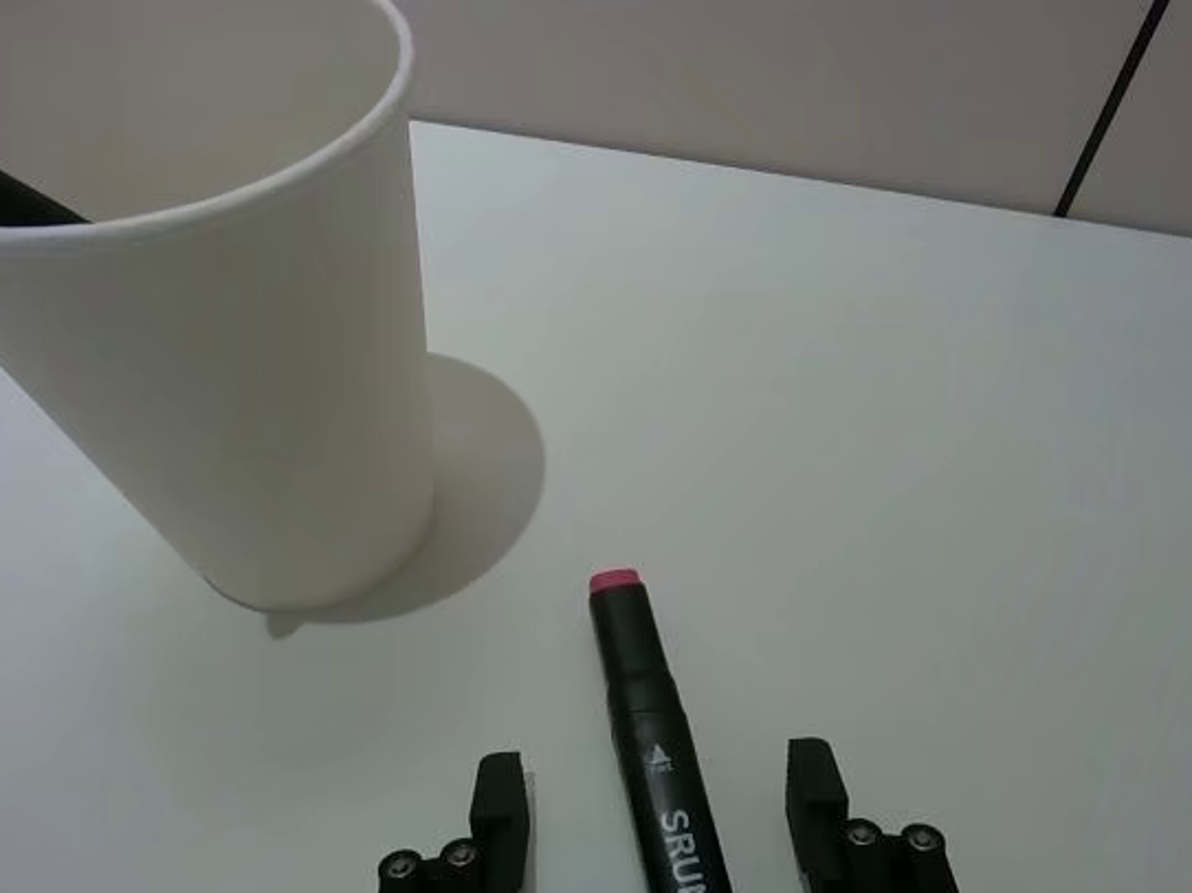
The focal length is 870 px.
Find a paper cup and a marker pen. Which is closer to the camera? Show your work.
Paper cup: at (216, 335), depth ≈ 12.5 cm
Marker pen: at (691, 891), depth ≈ 15.8 cm
Depths: 12.5 < 15.8
Closer: paper cup
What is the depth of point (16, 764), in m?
0.19
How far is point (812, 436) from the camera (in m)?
0.24
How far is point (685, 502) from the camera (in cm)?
22.8
